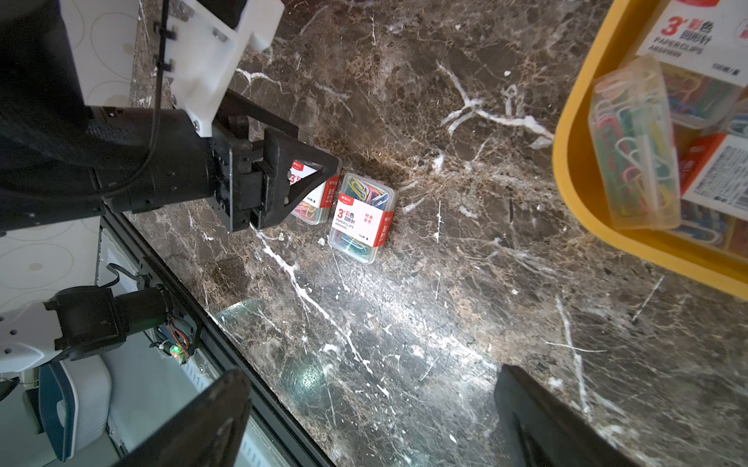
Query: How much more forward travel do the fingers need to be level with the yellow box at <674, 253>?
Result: Something like 4.0 cm.
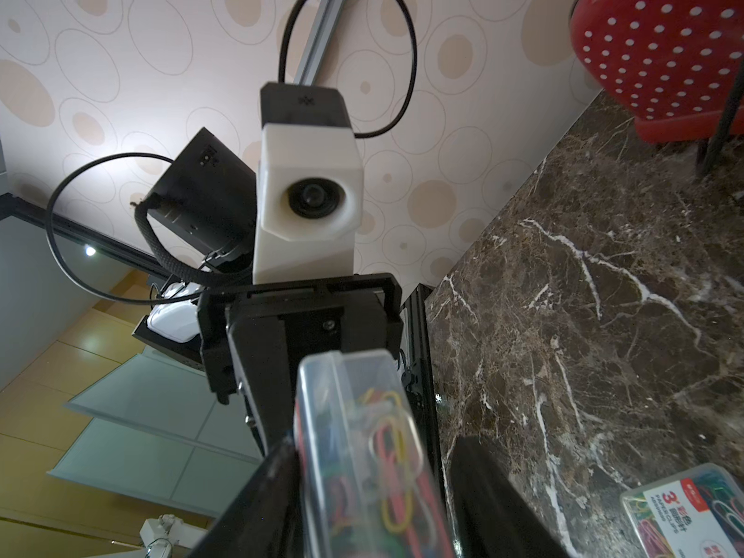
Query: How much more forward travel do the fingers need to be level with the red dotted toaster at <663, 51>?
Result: Something like 24.0 cm.
